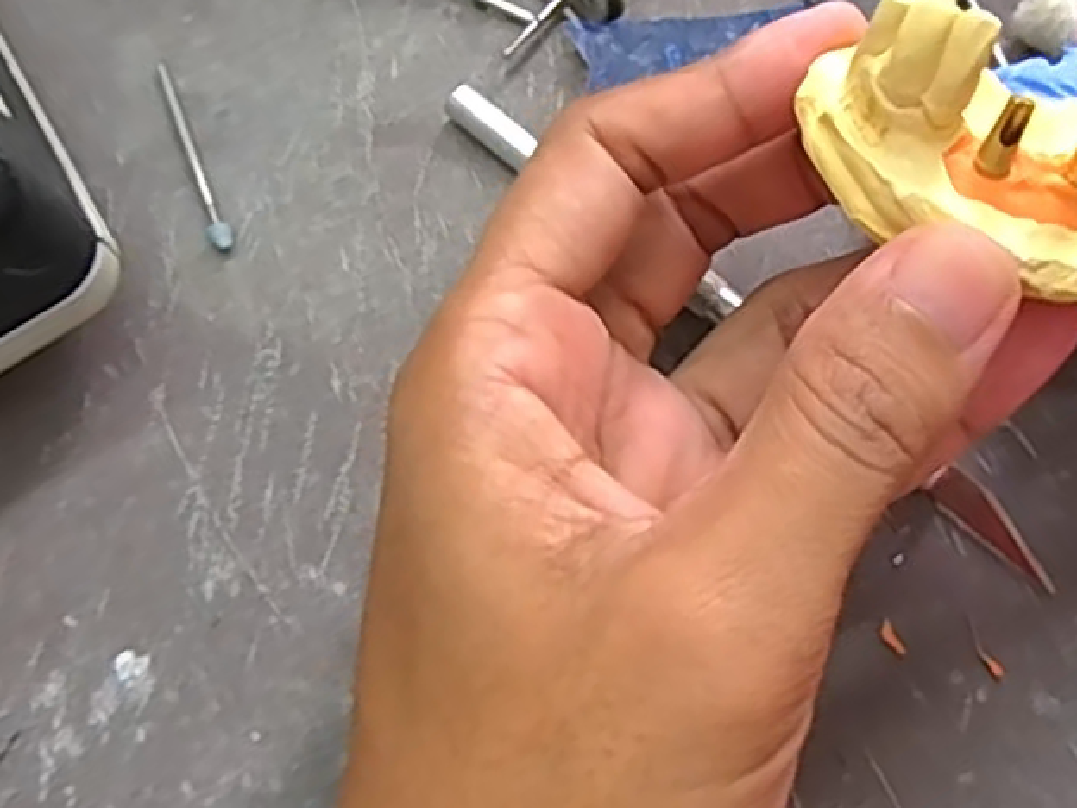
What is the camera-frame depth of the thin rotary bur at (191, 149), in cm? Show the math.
Opposite edges: (163, 63), (226, 255)
Physical span across the view ≈ 4.0 cm
Span in the image = √((226 − 163)² + (255 − 63)²) = 202 px
Focal length ≈ 1090 px
Depth = focal length × physical span ÷ span in the image = 1090 × 4.0 ÷ 202 = 21.6 cm
